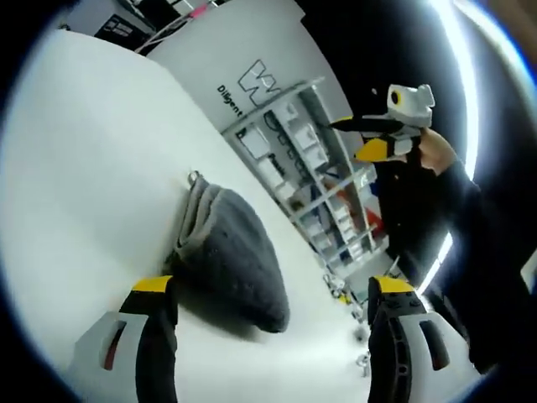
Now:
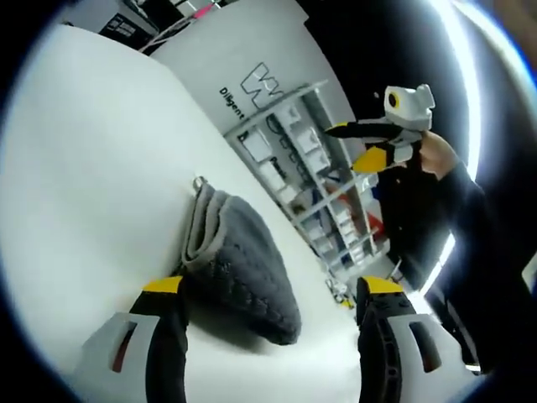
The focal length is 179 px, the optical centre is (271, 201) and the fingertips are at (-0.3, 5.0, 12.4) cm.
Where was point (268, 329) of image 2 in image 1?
[257, 316]
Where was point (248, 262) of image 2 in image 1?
[236, 250]
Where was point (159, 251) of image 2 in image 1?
[153, 243]
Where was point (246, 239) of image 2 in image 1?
[236, 229]
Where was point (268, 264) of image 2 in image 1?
[258, 254]
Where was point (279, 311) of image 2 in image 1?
[267, 297]
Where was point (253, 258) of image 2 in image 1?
[241, 246]
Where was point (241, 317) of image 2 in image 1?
[230, 304]
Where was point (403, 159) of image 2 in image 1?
[403, 152]
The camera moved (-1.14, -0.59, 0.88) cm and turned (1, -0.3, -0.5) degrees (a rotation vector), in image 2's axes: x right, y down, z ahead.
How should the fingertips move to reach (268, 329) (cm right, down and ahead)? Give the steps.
Match in image 1: (257, 316)
Lens distortion: too large to triangulate
Depth ≈ 13.7 cm
Right of the camera ≈ -0.3 cm
Down from the camera ≈ 12.1 cm
From the fingertips = (right, down, depth) − fingertips = (-0.3, 12.1, 13.7) − (-0.3, 5.0, 12.4) = (0.0, 7.1, 1.3) cm
Would closing now pinch that exact spot? no
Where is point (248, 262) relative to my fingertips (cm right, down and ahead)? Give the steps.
Match in image 1: (236, 250)
Lens distortion: small
Corrected for the turn = (236, 250) rotated by (-1, 0.3, 0.5) degrees = (236, 253)
Parallax in x = 236 − 248 = -12 px
Pixels from centre = 236 − 271 = -35 px
Depth = (focal length × move right − pixels from centre × move ahead) / parallax = (179 × (-1.14) − (-35) × 0.88) / (-12) = (-204.06 − (-30.8)) / (-12) = -173.26 / (-12) = 14.4 cm
Right of the camera ≈ -1.9 cm
Down from the camera ≈ 5.2 cm
From the fingertips = (right, down, depth) − fingertips = (-1.9, 5.2, 14.4) − (-0.3, 5.0, 12.4) = (-1.6, 0.2, 2.0) cm
Would closing now pinch that exact spot? no
